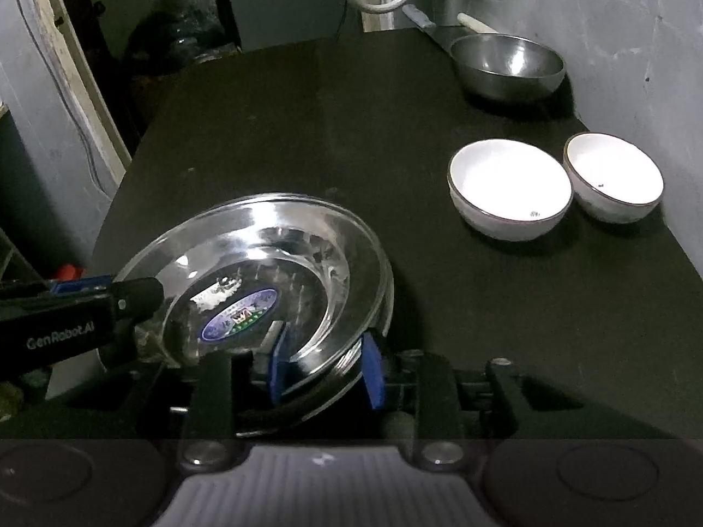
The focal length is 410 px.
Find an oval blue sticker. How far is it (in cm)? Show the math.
Position in the image: (251, 307)
Edge pixels: (202, 339), (277, 293)
Span in pixels = √((277 - 202)² + (339 - 293)²) = 88 px
Real span ≈ 4.7 cm
Depth = focal length × real span / span in pixels = 410 × 4.7 / 88 = 21.9 cm
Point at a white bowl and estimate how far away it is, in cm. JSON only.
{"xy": [509, 187], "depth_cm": 26.8}
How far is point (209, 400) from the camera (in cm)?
7.1
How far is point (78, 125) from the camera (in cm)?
87.1
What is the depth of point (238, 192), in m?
0.336
